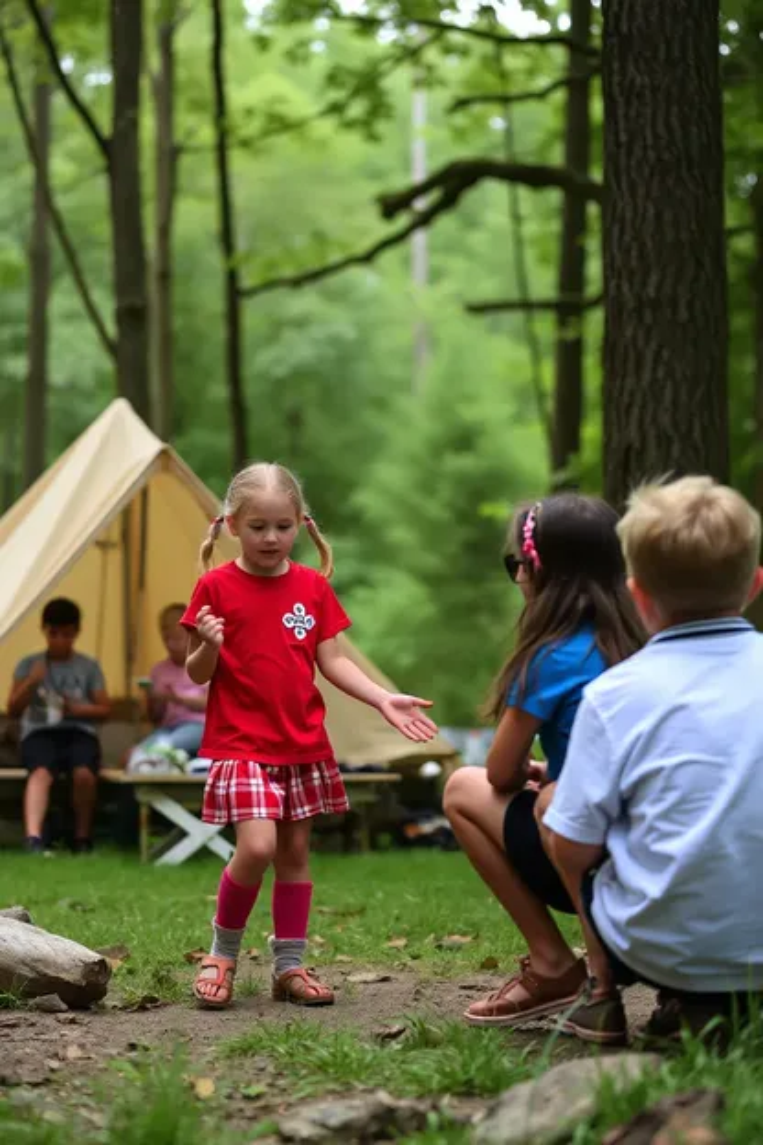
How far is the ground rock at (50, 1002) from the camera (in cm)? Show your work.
Opposite edges: (28, 1004), (65, 1003)
True size ≈ 10.0 cm
Apparent size = √((65 - 28)² + (1004 - 1003)²) = 37 px
Focal length ≈ 1810 px
Distance = focal length · true size / apparent size = 1810 · 10.0 / 37 = 489.2 cm
